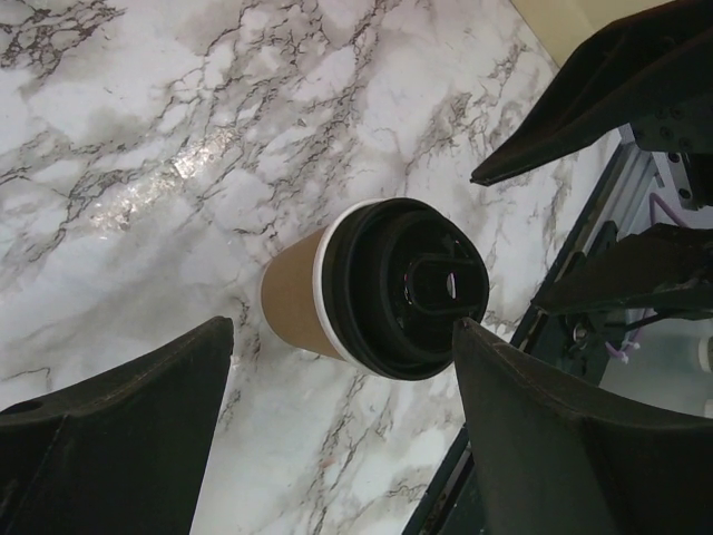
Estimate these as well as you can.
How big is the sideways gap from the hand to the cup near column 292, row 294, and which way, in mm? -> 27 to the left
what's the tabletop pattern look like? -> white and grey marble pattern
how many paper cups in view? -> just one
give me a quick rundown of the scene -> A brown takeaway cup with a black lid sits on a marble-look surface. Dark gripper fingers reach in from the bottom, and more dark jaw-like parts come in from the right. Some hardware and a purple cable show past the edge of the surface.
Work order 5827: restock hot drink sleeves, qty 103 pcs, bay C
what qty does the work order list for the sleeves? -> It lists 103 pcs.
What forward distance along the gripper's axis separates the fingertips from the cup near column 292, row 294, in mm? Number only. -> 48
